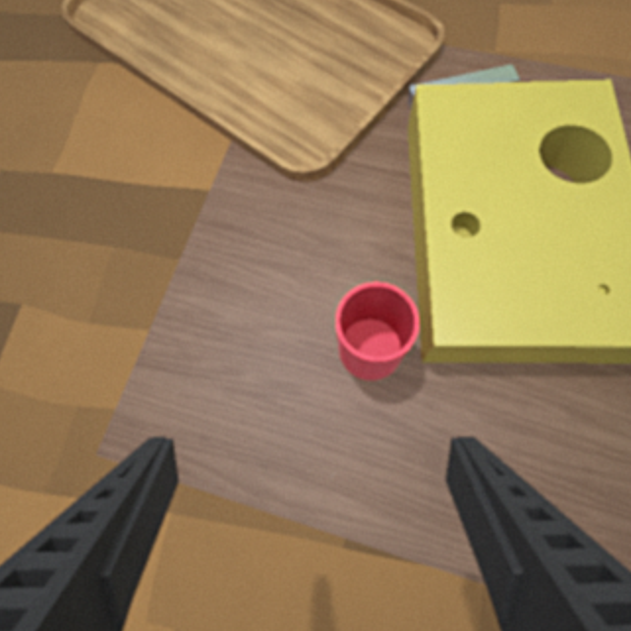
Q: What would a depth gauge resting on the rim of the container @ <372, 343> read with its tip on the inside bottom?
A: 6 centimeters
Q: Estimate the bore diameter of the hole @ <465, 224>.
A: 2 centimeters
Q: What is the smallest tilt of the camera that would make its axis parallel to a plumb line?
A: 19°
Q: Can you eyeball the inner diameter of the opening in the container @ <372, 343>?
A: 4 centimeters
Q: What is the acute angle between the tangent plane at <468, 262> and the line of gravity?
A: 90°
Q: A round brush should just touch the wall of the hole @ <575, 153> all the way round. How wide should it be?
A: 5 centimeters
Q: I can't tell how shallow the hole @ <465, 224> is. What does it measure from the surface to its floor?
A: 2 centimeters
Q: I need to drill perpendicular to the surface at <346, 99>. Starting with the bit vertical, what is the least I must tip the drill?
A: 0°
